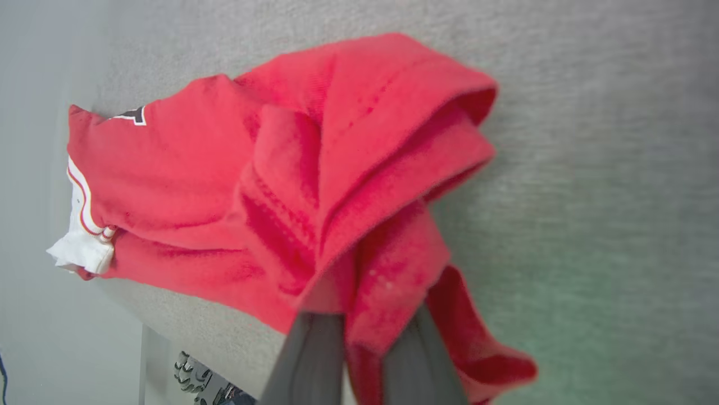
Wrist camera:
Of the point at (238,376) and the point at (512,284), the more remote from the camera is the point at (238,376).
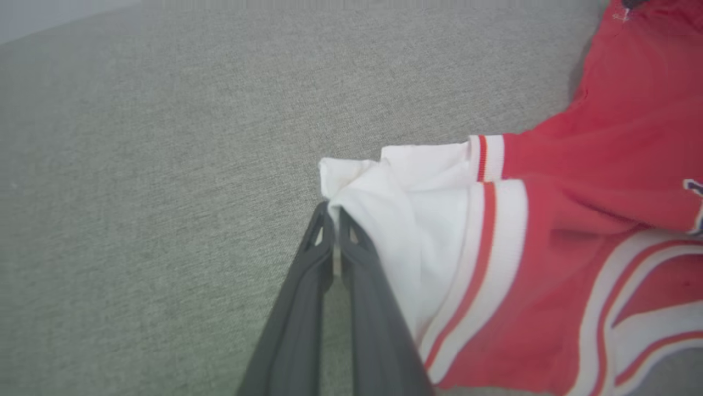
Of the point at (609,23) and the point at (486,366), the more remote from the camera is the point at (609,23).
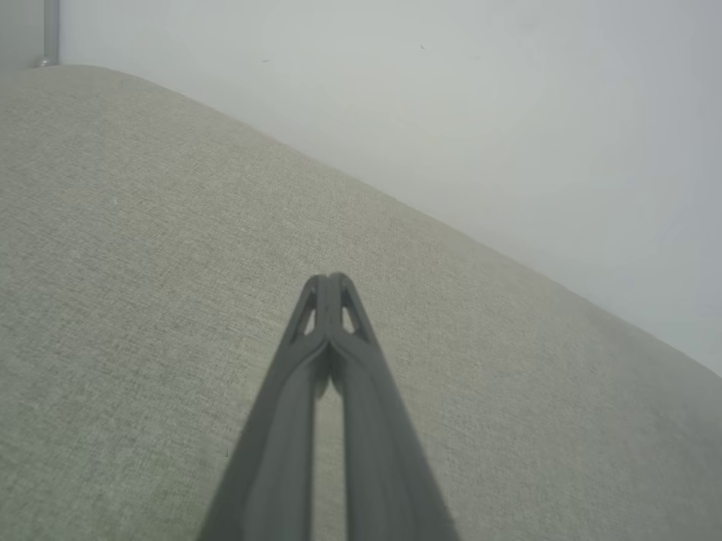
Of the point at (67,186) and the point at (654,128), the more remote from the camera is the point at (654,128).
